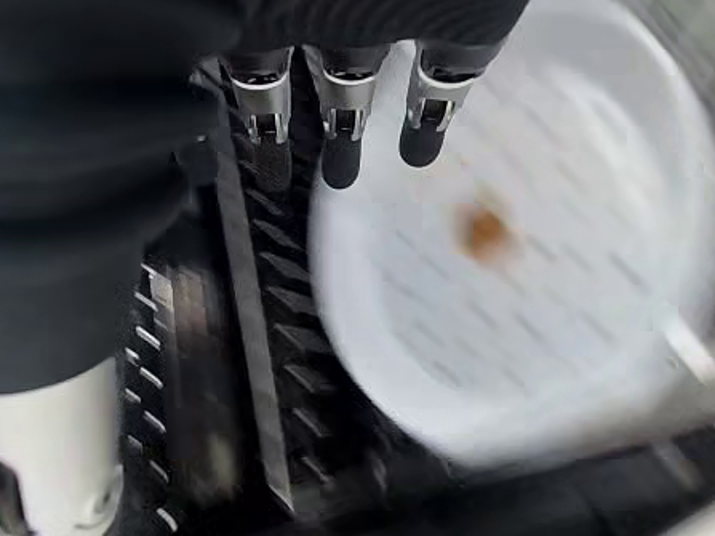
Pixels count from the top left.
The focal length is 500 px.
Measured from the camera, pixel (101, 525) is 9.3 centimeters away.
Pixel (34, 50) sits 4.1 centimeters from the camera.
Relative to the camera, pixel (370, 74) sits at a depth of 12.7 centimeters.
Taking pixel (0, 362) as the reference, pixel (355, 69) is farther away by 6.5 centimeters.
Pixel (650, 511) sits 19.3 centimeters from the camera.
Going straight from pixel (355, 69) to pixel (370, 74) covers 0.6 centimeters.
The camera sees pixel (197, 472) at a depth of 15.3 centimeters.
